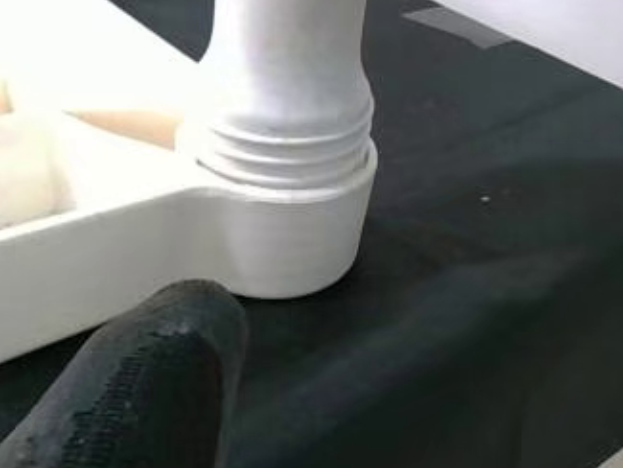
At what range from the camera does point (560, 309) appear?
0.916 feet

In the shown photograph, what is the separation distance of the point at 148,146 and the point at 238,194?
38 millimetres

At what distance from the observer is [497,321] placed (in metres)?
0.264

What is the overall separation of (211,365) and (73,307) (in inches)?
5.94

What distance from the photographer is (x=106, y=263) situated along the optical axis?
0.223 metres

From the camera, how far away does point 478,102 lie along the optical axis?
390mm

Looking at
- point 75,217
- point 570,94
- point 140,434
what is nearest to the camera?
point 140,434

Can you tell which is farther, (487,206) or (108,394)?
(487,206)

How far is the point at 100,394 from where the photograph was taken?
73 millimetres

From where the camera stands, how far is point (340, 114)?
0.217 m

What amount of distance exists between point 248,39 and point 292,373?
0.315ft

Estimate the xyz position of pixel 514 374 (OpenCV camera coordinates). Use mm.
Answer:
(72, 50, 270)

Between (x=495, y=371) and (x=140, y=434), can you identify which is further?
(x=495, y=371)

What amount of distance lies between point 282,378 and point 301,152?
0.218 ft

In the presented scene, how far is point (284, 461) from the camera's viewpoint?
218 mm

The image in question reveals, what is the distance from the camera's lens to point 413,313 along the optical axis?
10.07 inches

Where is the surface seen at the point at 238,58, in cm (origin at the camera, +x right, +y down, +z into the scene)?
(-1.9, -4.7, 21.0)

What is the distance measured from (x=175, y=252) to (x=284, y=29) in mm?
72

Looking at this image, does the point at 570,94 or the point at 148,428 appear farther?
the point at 570,94

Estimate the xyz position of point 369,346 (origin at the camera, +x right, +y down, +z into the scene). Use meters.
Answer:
(0.018, 0.035, 0.243)

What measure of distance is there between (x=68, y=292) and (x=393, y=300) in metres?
0.101

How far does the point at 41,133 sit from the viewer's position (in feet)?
0.835

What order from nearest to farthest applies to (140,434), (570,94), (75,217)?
1. (140,434)
2. (75,217)
3. (570,94)
